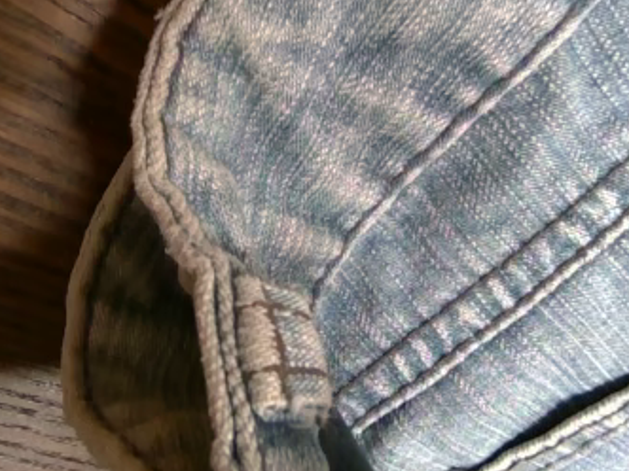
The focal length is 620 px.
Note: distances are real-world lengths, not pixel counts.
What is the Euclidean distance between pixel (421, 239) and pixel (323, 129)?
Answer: About 2.9 cm.
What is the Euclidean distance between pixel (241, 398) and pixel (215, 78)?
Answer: About 4.1 cm.
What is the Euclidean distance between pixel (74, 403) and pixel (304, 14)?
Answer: About 5.9 cm.
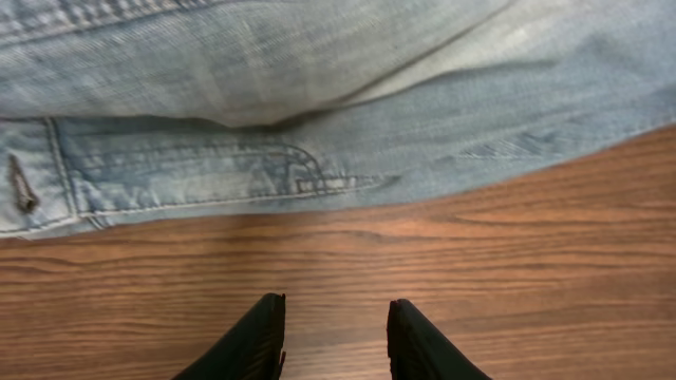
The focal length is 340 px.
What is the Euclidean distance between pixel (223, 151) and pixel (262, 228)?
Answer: About 6.1 cm.
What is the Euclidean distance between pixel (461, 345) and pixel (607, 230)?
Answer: About 13.8 cm.
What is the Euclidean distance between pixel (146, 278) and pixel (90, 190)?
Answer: About 6.7 cm.
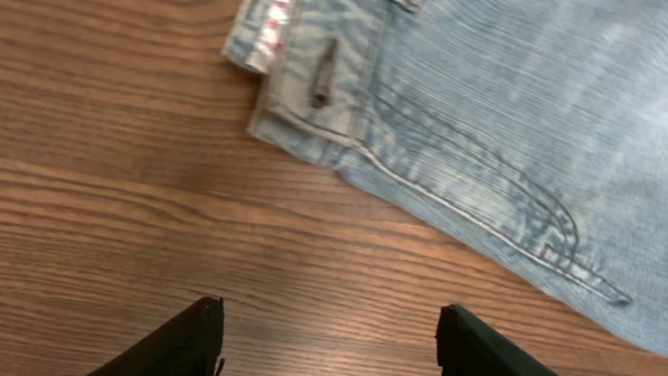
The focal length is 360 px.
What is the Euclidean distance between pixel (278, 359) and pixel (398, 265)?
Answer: About 9.1 cm.
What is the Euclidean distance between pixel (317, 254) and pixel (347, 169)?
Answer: About 5.8 cm.
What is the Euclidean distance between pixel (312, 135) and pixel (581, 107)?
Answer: About 13.1 cm.
